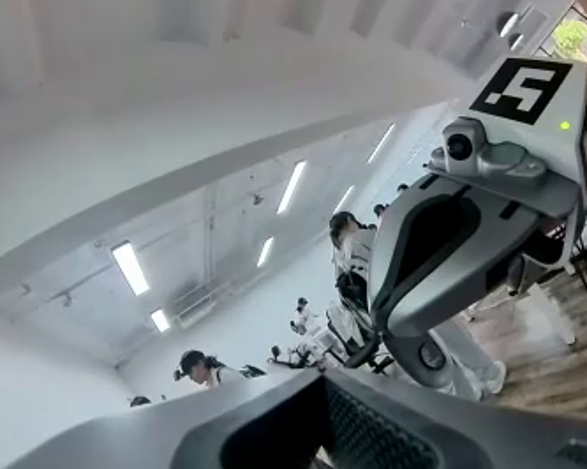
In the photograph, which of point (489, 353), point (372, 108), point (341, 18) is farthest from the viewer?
point (341, 18)

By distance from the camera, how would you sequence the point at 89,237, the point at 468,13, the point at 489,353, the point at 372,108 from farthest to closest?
1. the point at 468,13
2. the point at 372,108
3. the point at 489,353
4. the point at 89,237

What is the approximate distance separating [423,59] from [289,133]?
4048 millimetres

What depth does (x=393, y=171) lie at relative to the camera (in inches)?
226.71

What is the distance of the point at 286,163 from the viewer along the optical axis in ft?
13.703

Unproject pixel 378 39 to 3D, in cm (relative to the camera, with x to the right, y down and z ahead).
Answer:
(116.7, -285.3, 327.3)

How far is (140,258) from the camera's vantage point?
3396 millimetres

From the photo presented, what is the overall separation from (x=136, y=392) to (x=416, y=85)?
23.665 ft

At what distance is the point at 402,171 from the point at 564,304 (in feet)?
15.989

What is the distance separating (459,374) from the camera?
134.9 cm

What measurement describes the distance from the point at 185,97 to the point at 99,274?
2.608 meters

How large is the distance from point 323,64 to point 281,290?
4.451 meters

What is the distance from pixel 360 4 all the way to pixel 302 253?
16.283ft

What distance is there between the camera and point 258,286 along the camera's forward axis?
5.880 m

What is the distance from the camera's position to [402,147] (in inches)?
212.93

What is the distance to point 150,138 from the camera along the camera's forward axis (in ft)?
4.333

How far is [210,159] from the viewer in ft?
4.548

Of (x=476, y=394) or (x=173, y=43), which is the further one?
(x=173, y=43)

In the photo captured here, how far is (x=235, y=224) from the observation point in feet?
14.919

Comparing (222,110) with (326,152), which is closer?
(222,110)

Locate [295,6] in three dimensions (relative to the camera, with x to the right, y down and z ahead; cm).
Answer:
(-3.4, -246.0, 238.5)

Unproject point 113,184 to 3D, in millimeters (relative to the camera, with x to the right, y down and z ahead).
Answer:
(-828, -232, 1118)
